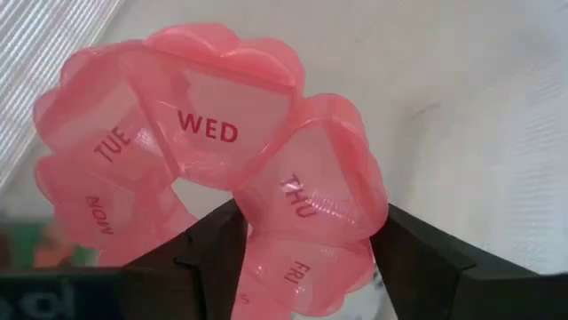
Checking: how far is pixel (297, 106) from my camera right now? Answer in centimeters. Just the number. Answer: 7.9
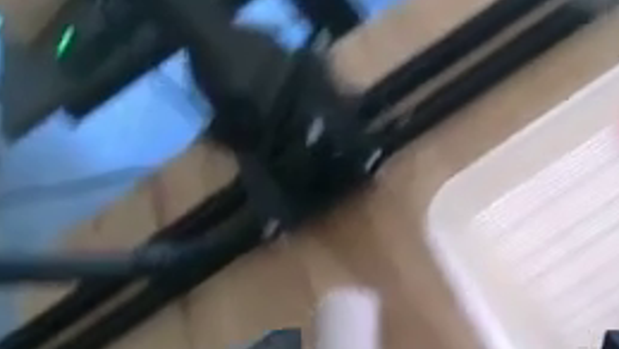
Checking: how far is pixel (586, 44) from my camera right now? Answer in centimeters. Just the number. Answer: 65.5
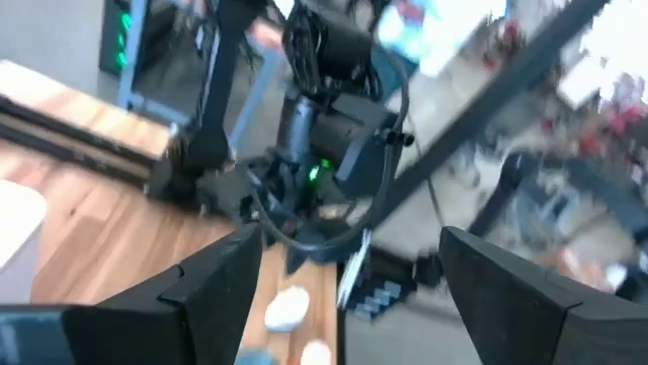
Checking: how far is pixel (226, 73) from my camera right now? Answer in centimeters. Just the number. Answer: 49.7
